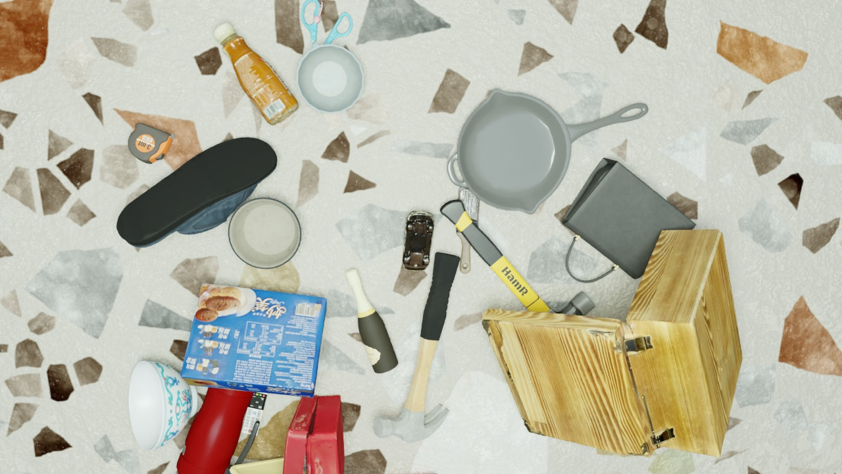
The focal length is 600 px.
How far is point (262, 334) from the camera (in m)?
0.947
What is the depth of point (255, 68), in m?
0.921
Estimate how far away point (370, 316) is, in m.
1.014
